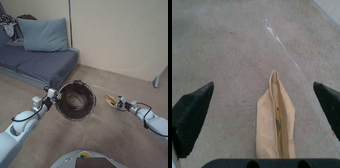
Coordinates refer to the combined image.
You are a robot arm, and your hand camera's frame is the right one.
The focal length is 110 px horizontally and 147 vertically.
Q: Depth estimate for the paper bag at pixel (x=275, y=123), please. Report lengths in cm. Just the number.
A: 25.3
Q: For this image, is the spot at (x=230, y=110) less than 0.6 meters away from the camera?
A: yes
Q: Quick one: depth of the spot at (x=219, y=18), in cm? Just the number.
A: 41.8
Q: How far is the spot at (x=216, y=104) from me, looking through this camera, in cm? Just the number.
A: 27.2
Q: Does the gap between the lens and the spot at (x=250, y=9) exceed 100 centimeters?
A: no
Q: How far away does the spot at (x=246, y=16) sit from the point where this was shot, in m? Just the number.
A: 0.455
